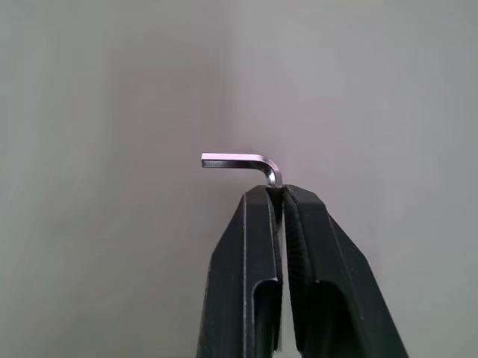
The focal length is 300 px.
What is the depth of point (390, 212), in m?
0.110
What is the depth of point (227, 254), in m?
0.064
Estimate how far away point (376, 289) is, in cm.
5.9
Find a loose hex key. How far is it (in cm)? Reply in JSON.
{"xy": [235, 160], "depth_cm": 9.4}
